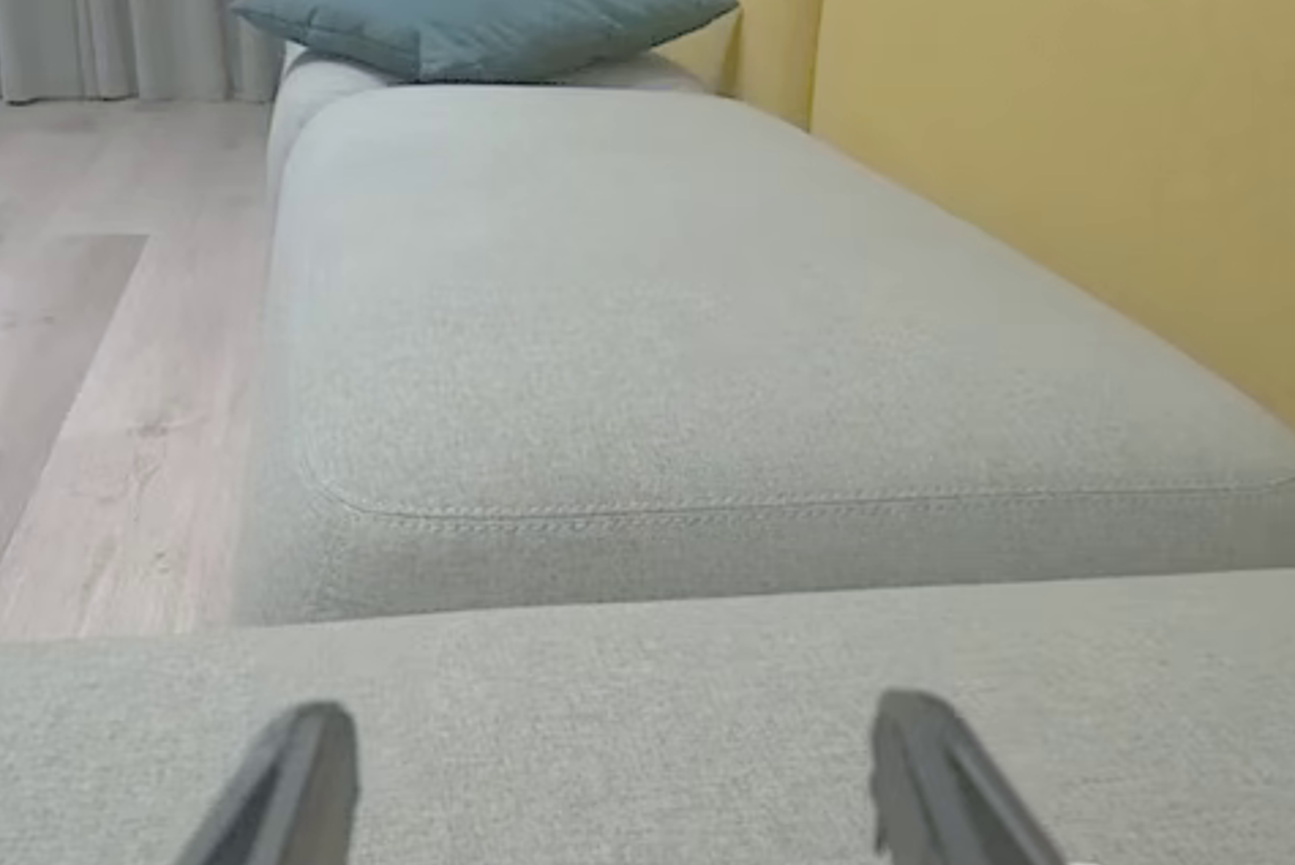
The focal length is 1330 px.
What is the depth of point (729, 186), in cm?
106.1
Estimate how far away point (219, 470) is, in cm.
142.7
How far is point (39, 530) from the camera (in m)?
1.282
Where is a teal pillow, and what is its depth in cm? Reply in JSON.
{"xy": [503, 1], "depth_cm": 158.1}
